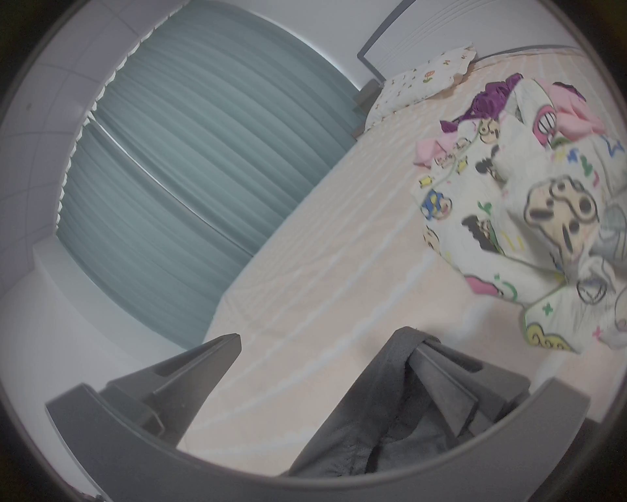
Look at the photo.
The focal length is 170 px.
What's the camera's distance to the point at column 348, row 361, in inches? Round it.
Depth: 6 inches.
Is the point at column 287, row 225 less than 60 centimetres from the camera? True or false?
false
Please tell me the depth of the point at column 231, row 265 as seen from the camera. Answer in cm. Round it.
142 centimetres, roughly.
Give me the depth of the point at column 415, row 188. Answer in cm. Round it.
Around 20 centimetres.
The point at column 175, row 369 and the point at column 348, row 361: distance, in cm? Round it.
They're about 17 centimetres apart.
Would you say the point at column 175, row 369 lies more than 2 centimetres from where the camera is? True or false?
true
